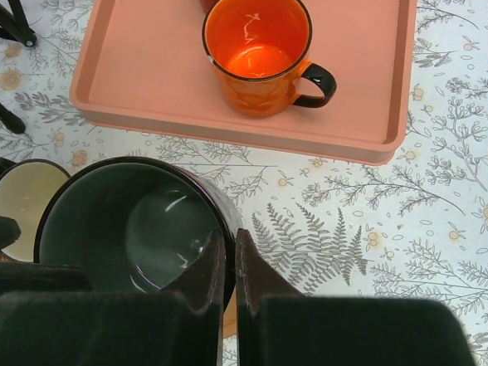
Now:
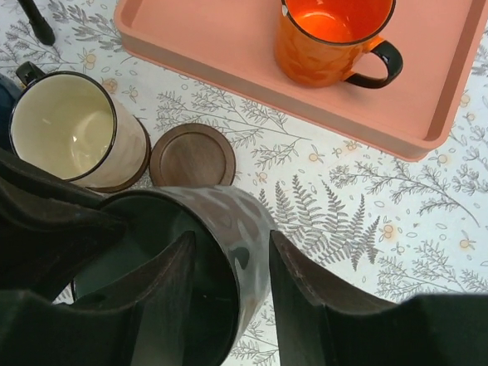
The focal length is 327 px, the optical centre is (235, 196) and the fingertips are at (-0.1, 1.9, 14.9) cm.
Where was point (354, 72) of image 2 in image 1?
[300, 94]
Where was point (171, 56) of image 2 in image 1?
[128, 119]
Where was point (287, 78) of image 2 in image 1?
[240, 114]
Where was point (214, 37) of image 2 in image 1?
[165, 92]
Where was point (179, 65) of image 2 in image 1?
[139, 124]
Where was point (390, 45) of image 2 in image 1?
[318, 66]
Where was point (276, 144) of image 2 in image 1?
[244, 178]
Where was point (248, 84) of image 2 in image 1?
[203, 128]
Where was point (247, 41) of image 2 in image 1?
[195, 89]
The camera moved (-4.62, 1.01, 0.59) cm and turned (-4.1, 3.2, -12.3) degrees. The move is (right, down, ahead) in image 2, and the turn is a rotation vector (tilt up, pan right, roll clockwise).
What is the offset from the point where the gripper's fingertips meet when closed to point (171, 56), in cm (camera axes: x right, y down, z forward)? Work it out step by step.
Same point in image 1: (128, 119)
Lens distortion: small
With the camera's turn undone = (128, 119) rotated by (4.1, -3.2, 12.3) degrees = (127, 68)
Parallax in x = 127 - 171 = -44 px
Pixels from centre = 127 - 235 = -108 px
Depth = (focal length × move right - pixels from centre × move ahead) / parallax = (327 × (-4.62) - (-108) × 0.59) / (-44) = (-1510.74 - (-63.72)) / (-44) = -1447.02 / (-44) = 32.9 cm
Right of the camera = (x - centre x) × depth / focal length = (171 - 235) × 32.9 / 327 = -6.4 cm
Down from the camera = (y - centre y) × depth / focal length = (56 - 196) × 32.9 / 327 = -14.1 cm
From the fingertips = (right, down, depth) - fingertips = (-6.4, -14.1, 32.9) - (-0.1, 1.9, 14.9) = (-6.3, -16.0, 18.0) cm
Between the fingers? no
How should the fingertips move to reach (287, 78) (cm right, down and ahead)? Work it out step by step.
Same point in image 1: (240, 114)
Lens distortion: small
With the camera's turn undone = (240, 114) rotated by (4.1, -3.2, 12.3) degrees = (242, 90)
Parallax in x = 242 - 287 = -45 px
Pixels from centre = 242 - 235 = 7 px
Depth = (focal length × move right - pixels from centre × move ahead) / parallax = (327 × (-4.62) - 7 × 0.59) / (-45) = (-1510.74 - 4.13) / (-45) = -1514.87 / (-45) = 33.7 cm
Right of the camera = (x - centre x) × depth / focal length = (287 - 235) × 33.7 / 327 = 5.4 cm
Down from the camera = (y - centre y) × depth / focal length = (78 - 196) × 33.7 / 327 = -12.2 cm
From the fingertips = (right, down, depth) - fingertips = (5.4, -12.2, 33.7) - (-0.1, 1.9, 14.9) = (5.5, -14.1, 18.8) cm
Between the fingers? no
